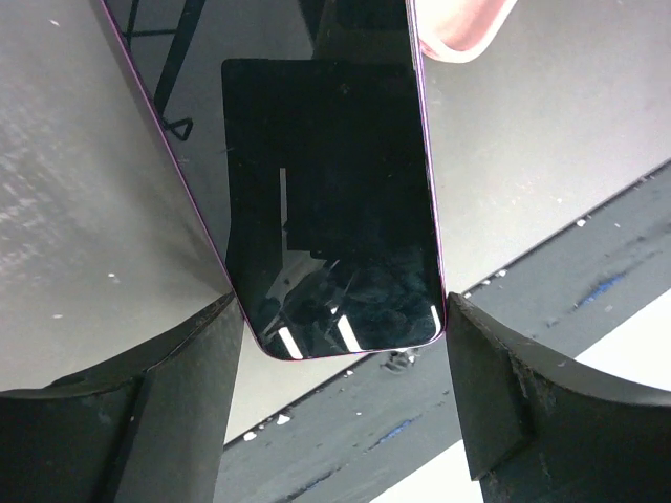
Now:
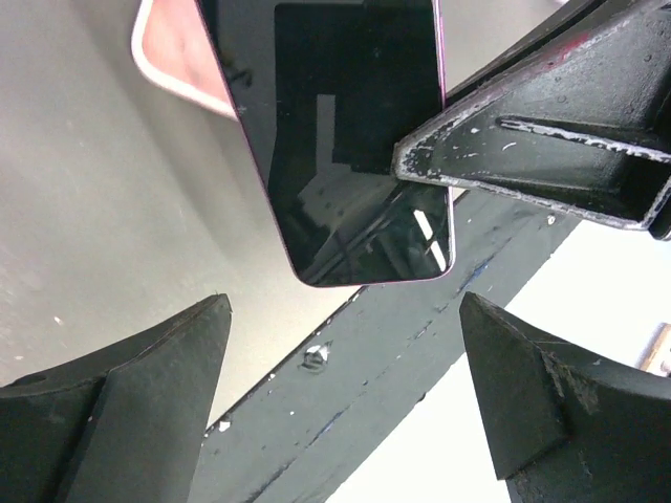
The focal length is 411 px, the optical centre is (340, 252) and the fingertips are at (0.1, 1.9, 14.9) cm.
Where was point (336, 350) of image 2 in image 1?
[425, 353]
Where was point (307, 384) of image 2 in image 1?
[385, 385]
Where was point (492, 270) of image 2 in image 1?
[617, 288]
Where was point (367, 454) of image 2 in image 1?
[422, 463]
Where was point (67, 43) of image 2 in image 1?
out of view
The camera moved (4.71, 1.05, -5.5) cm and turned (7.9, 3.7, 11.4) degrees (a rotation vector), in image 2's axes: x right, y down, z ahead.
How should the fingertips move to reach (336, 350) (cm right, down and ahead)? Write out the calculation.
Match in image 1: (425, 353)
Lens distortion: small
With the camera's turn undone = (425, 353) rotated by (-7.9, -3.7, -11.4) degrees = (425, 396)
Parallax in x = 425 - 336 = 89 px
Pixels from centre = 425 - 340 = 85 px
Depth = (focal length * move right - pixels from centre * move ahead) / parallax = (411 * 4.71 - 85 * (-5.5)) / 89 = (1935.81 - (-467.5)) / 89 = 2403.31 / 89 = 27.0 cm
Right of the camera = (x - centre x) * depth / focal length = (336 - 340) * 27.0 / 411 = -0.3 cm
Down from the camera = (y - centre y) * depth / focal length = (350 - 252) * 27.0 / 411 = 6.4 cm
From the fingertips = (right, down, depth) - fingertips = (-0.3, 6.4, 27.0) - (0.1, 1.9, 14.9) = (-0.4, 4.5, 12.1) cm
Between the fingers? no
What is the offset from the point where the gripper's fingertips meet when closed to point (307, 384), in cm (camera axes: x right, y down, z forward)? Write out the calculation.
Match in image 1: (385, 385)
Lens distortion: small
With the camera's turn undone = (385, 385) rotated by (-7.9, -3.7, -11.4) degrees = (393, 440)
Parallax in x = 393 - 307 = 86 px
Pixels from centre = 393 - 340 = 53 px
Depth = (focal length * move right - pixels from centre * move ahead) / parallax = (411 * 4.71 - 53 * (-5.5)) / 86 = (1935.81 - (-291.5)) / 86 = 2227.31 / 86 = 25.9 cm
Right of the camera = (x - centre x) * depth / focal length = (307 - 340) * 25.9 / 411 = -2.1 cm
Down from the camera = (y - centre y) * depth / focal length = (384 - 252) * 25.9 / 411 = 8.3 cm
From the fingertips = (right, down, depth) - fingertips = (-2.1, 8.3, 25.9) - (0.1, 1.9, 14.9) = (-2.2, 6.4, 11.0) cm
Between the fingers? no
